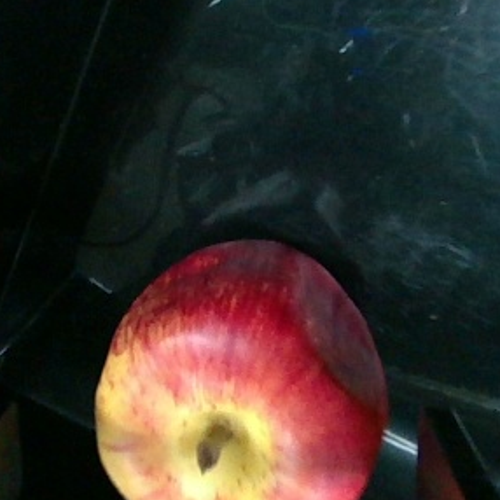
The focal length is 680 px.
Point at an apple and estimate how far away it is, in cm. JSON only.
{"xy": [242, 394], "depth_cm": 14.2}
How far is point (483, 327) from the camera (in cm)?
19.7
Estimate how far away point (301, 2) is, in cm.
18.2
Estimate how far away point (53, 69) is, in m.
0.179
